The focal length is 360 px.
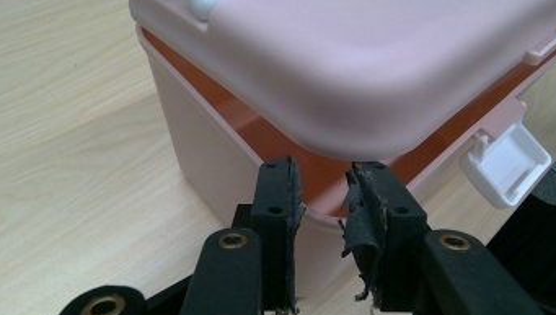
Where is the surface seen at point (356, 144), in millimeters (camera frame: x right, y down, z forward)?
(21, -3, 96)

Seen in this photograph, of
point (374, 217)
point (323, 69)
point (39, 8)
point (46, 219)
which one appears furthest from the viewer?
point (39, 8)

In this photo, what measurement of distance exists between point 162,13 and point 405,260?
5.14 inches

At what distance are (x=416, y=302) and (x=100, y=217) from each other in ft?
0.77

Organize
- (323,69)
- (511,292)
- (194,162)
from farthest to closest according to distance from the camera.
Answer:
(194,162), (323,69), (511,292)

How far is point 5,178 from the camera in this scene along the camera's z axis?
264 mm

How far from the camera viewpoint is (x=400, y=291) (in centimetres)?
7.8

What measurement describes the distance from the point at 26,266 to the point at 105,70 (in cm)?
18.5

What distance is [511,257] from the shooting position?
32.9cm

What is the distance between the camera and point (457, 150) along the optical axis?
0.497 feet

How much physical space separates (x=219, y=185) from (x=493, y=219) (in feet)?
0.72

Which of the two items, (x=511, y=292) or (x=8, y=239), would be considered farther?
(x=8, y=239)

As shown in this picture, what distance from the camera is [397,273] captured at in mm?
77

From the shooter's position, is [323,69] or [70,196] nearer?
[323,69]

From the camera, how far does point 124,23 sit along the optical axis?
380mm

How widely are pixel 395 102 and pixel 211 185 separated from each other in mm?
144

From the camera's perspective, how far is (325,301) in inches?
8.99

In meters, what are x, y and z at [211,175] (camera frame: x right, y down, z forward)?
(-0.039, 0.011, 0.210)

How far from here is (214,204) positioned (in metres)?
0.24

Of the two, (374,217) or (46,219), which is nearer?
(374,217)

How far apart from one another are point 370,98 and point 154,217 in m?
0.20

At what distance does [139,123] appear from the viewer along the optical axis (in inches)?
11.94

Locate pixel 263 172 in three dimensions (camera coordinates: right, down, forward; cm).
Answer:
(-0.4, 0.4, 9.7)
